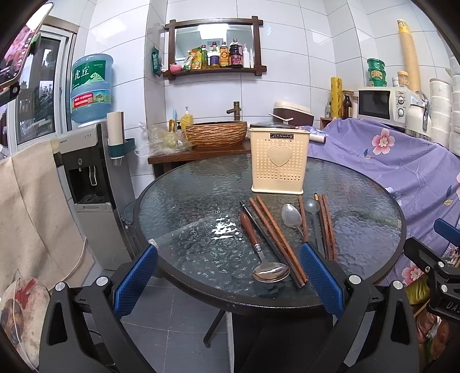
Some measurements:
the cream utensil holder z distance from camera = 383 millimetres
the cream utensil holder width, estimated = 130 millimetres
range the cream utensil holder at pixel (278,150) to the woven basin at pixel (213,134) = 606 millimetres
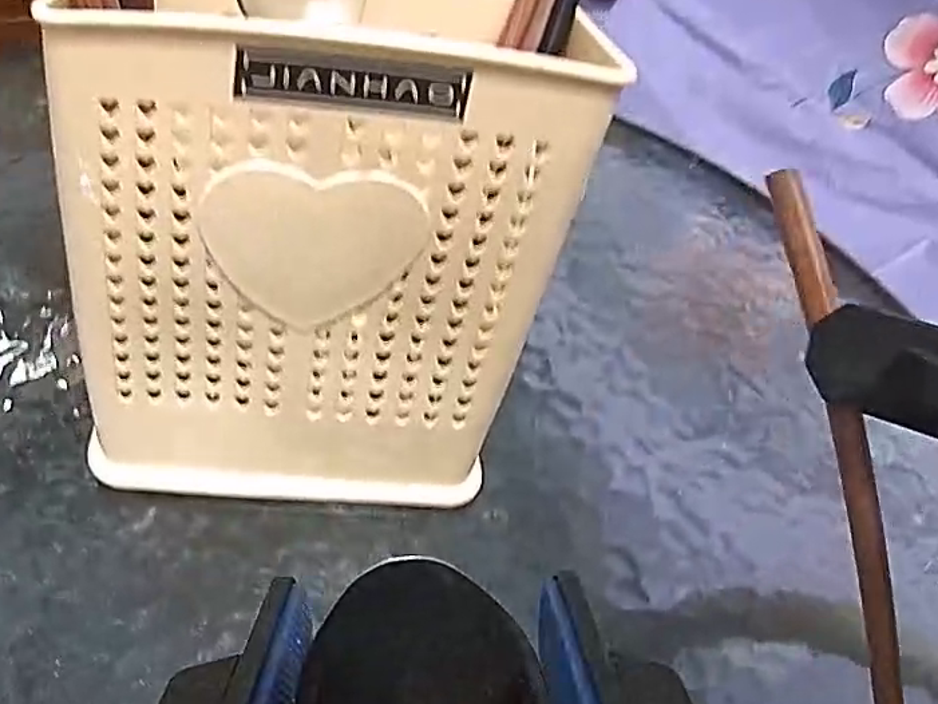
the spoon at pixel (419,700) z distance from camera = 109 millimetres
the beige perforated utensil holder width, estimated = 128 millimetres
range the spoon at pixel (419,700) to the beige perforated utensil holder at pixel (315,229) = 124 millimetres
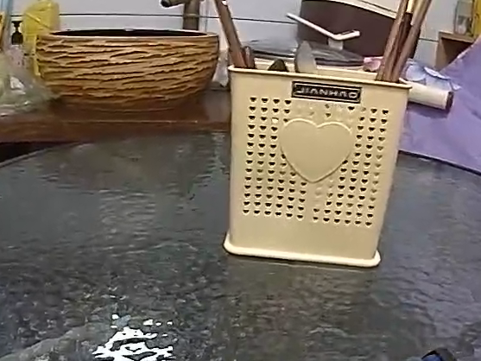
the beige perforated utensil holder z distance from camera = 401 millimetres
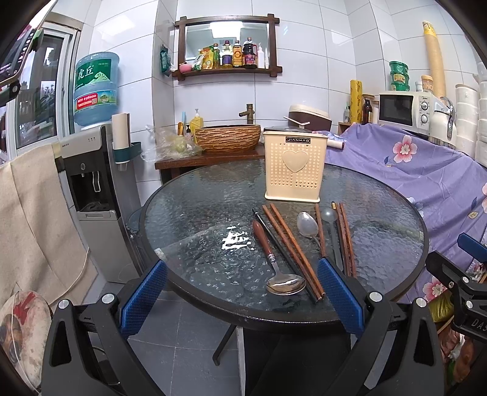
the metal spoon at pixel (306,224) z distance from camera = 307 millimetres
